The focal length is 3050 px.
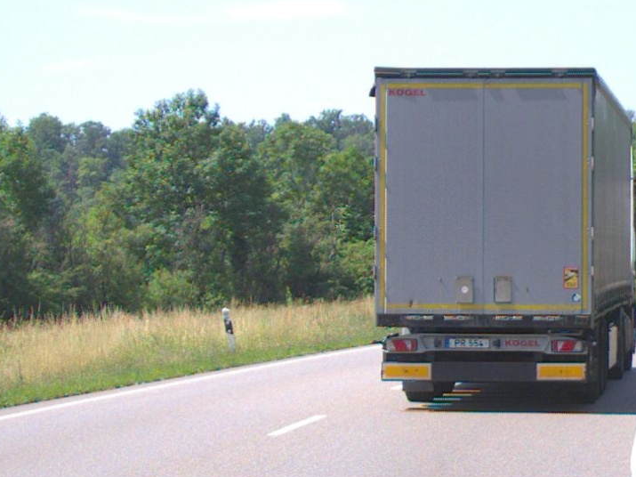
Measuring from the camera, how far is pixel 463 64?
113ft

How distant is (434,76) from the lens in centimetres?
3448

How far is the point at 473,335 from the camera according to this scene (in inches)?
1355

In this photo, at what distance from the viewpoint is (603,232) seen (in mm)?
33957

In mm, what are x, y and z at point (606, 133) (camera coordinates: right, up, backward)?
(3213, 1159, -33990)

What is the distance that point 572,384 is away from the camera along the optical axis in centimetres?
3550

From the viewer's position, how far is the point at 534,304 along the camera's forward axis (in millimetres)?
34305

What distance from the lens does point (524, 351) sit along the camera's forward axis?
34513mm

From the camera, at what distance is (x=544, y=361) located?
34.9m

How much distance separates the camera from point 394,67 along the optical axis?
34.5m
